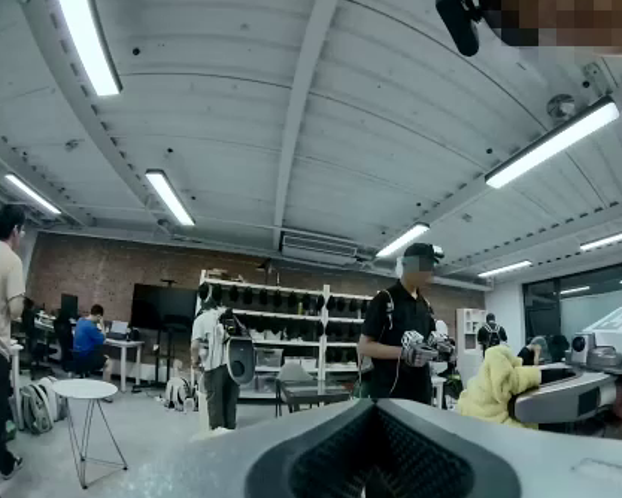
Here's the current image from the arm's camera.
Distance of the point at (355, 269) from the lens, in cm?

491.3 centimetres.

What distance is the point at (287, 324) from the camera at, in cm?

377.5 centimetres.

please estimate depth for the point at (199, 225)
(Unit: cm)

436.5 centimetres.

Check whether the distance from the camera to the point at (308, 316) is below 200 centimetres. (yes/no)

No.

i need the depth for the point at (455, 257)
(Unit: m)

4.464 metres.

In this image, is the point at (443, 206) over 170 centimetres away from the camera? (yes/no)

Yes.

